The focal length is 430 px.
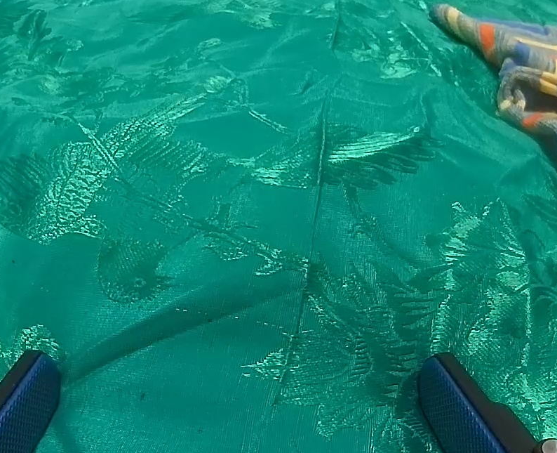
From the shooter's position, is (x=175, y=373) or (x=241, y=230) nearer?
(x=175, y=373)

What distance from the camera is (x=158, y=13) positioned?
24.2 centimetres

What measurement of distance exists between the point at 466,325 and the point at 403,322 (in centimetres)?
1.8

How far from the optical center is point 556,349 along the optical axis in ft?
0.309

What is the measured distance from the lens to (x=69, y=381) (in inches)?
3.10

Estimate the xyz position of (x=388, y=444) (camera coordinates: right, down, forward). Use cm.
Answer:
(2.3, 4.4, 7.8)

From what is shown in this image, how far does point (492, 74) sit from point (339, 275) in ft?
0.629

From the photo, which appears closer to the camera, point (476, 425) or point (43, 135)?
point (476, 425)

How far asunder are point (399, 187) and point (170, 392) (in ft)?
0.276

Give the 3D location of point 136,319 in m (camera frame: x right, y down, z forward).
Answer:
(-0.030, 0.020, 0.087)

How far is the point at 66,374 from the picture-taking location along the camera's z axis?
3.12 inches

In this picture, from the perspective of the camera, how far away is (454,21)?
0.262 meters

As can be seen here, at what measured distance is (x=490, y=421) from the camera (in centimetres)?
6.9

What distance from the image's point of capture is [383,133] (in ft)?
0.475

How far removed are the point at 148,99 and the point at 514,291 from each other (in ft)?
0.464

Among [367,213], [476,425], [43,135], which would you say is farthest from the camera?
[43,135]

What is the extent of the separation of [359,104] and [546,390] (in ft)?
0.391

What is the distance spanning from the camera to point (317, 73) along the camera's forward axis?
18.0 cm

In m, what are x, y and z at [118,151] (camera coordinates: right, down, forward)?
(-0.051, -0.024, 0.129)

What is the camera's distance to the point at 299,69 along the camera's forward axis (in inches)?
7.17

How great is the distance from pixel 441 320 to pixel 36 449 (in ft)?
0.312

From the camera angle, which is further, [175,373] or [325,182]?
[325,182]

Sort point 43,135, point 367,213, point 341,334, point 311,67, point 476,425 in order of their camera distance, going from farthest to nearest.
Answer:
point 311,67 > point 43,135 > point 367,213 > point 341,334 > point 476,425
